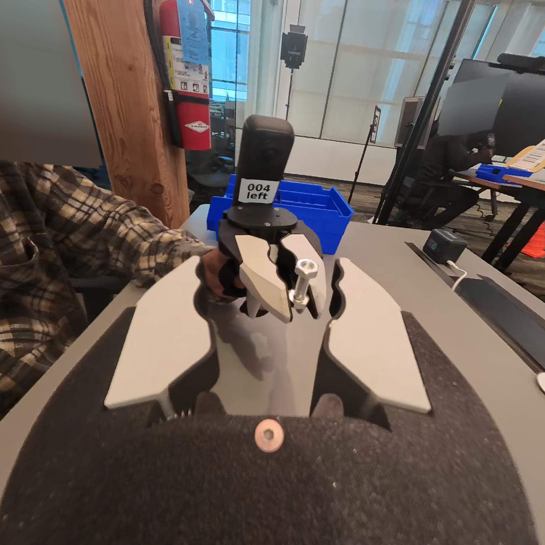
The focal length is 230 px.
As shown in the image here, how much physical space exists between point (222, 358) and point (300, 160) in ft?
16.97

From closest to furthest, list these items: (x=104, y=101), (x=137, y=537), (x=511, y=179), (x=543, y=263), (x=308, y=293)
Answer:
1. (x=137, y=537)
2. (x=308, y=293)
3. (x=104, y=101)
4. (x=511, y=179)
5. (x=543, y=263)

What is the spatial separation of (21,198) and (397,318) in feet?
1.34

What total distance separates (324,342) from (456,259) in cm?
62.1

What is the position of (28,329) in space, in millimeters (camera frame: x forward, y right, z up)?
(275, -290, -67)

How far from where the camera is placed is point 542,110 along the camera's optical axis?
10.661 ft

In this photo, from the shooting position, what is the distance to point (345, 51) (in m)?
4.03

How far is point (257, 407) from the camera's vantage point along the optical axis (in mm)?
230

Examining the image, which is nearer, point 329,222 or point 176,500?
point 176,500

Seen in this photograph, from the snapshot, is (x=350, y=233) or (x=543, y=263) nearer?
(x=350, y=233)

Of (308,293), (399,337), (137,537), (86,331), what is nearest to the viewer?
(137,537)

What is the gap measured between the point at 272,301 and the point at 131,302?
265 mm

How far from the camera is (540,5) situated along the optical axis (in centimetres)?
338.1

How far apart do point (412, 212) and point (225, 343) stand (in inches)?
102.70

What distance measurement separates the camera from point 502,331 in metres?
0.37

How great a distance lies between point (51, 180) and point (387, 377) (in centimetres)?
44.8

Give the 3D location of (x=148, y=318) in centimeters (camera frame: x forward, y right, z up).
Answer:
(8.2, -4.4, -1.6)

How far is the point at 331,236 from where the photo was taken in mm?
490

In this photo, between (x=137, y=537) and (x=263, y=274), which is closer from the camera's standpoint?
(x=137, y=537)

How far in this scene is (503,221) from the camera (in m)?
3.91

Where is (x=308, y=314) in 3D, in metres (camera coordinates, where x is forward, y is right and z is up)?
(0.353, 0.056, -0.063)

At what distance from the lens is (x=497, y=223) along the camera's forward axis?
149.44 inches

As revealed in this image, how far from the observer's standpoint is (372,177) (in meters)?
4.98
